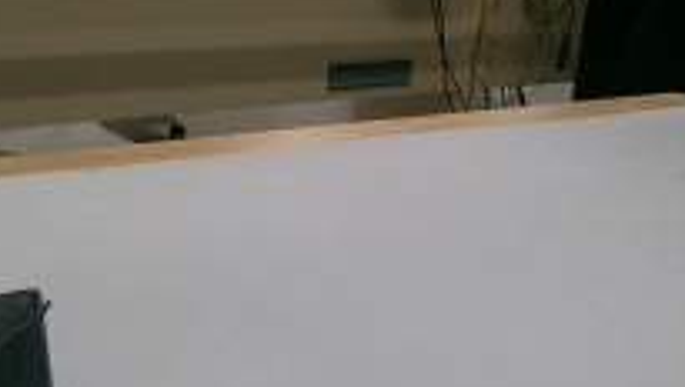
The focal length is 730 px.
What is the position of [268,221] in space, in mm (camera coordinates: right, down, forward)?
(-39, 16, 383)

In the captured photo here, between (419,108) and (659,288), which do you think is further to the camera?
(419,108)

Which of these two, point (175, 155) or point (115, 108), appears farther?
point (115, 108)

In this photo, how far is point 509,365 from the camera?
274 millimetres

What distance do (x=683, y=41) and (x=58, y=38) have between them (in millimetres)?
1181

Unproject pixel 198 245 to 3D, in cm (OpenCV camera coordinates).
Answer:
(-7.1, 2.6, 35.5)

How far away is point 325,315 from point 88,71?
4.191 ft

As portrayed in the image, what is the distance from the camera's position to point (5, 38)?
1.355m

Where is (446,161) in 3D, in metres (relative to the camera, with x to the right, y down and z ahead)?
(0.067, -0.019, 0.481)

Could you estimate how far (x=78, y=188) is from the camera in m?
0.410

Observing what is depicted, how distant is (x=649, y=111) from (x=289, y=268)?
1.332ft

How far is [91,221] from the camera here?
37.1cm

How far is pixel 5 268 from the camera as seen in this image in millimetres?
320

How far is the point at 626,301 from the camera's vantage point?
32.5cm

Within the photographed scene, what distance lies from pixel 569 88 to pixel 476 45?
0.272 metres

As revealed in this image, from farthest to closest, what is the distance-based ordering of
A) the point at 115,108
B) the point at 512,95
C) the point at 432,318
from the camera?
the point at 512,95 > the point at 115,108 > the point at 432,318

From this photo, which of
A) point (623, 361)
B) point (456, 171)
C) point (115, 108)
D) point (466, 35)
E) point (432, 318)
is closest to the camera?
point (623, 361)

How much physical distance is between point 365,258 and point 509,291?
0.226ft

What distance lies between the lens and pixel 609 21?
1541 mm

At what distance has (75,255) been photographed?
337 mm

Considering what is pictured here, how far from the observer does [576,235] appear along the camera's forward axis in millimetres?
389

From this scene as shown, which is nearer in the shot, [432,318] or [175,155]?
[432,318]

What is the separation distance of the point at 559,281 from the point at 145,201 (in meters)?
0.221
